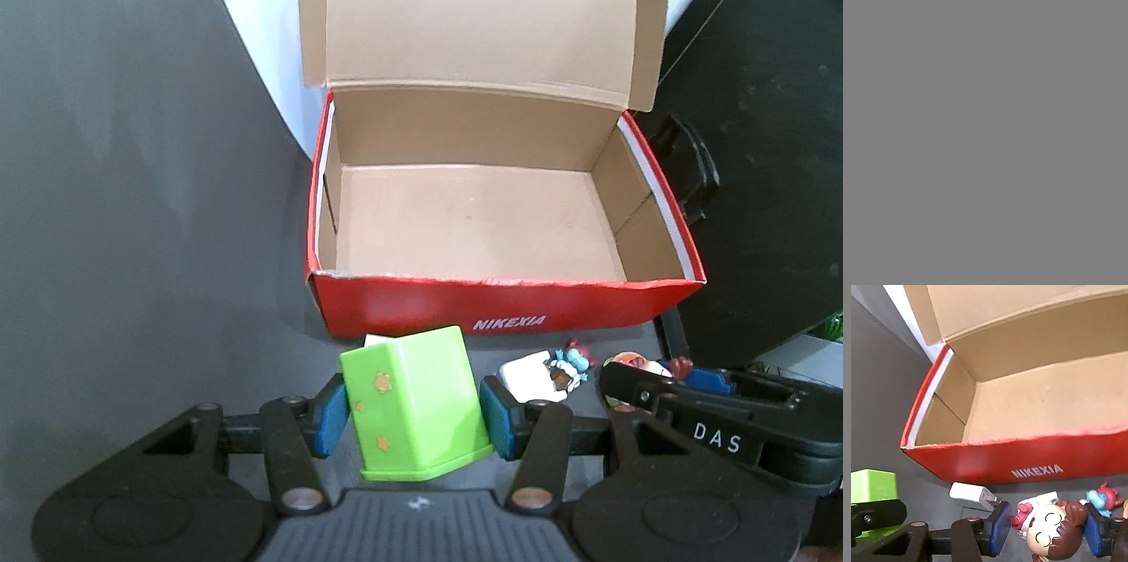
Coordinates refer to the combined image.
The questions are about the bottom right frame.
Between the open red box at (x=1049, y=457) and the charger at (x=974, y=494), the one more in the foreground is the open red box.
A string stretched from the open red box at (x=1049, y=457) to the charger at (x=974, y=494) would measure 10.9 cm.
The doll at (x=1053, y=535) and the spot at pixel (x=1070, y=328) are 31.4 cm apart.
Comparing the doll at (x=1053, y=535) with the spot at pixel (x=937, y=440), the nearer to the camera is the doll at (x=1053, y=535).
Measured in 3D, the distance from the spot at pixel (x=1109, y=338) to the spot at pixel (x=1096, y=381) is 7.0 cm.
